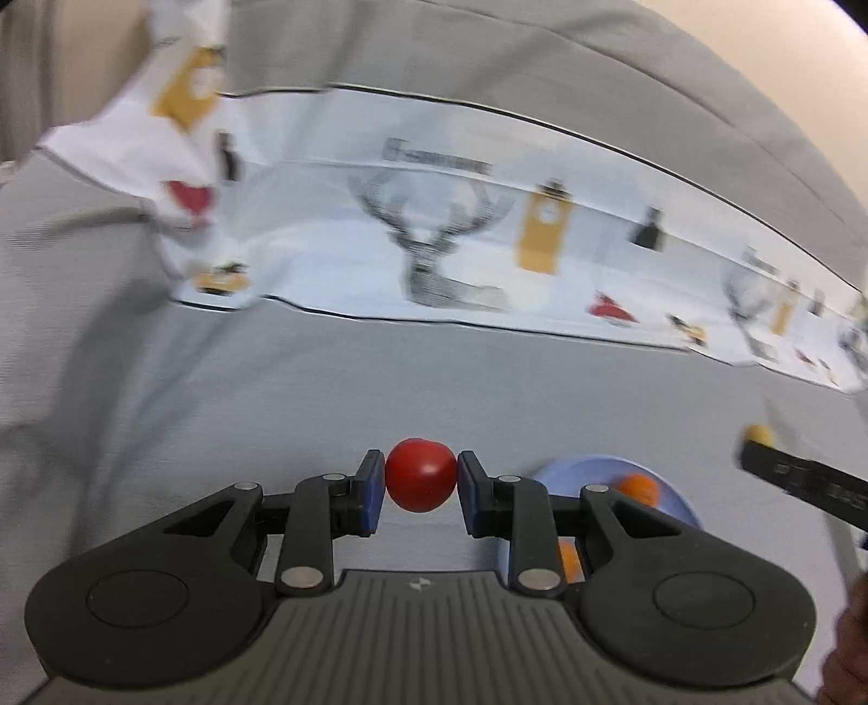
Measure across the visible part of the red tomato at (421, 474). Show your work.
Actual span ≈ 2.8 cm
Endpoints: (419, 513), (423, 439)
Span in pixels = √((423 - 419)² + (513 - 439)²) = 74 px
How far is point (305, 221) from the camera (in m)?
0.458
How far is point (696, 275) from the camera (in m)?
0.551
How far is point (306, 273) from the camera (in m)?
0.411
